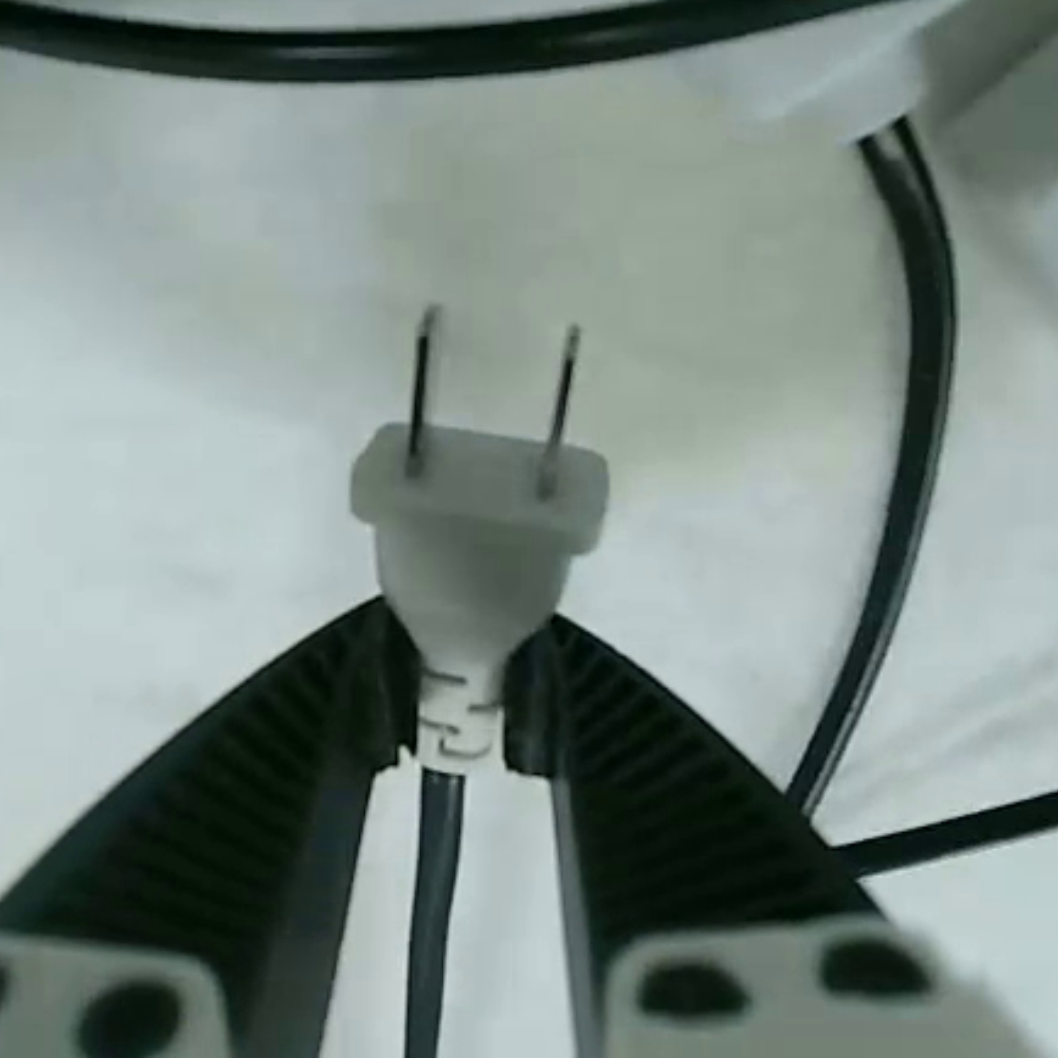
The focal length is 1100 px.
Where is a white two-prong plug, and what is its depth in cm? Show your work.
Position in the image: (481, 520)
Endpoints: (353, 481), (564, 577)
Apparent size = sqrt((564 - 353)^2 + (577 - 481)^2) = 232 px
Physical size: about 2.5 cm
Depth = focal length * physical size / apparent size = 1100 * 2.5 / 232 = 11.9 cm
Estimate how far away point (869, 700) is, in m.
0.171
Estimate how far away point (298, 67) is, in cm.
10.7
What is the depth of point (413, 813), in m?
0.178
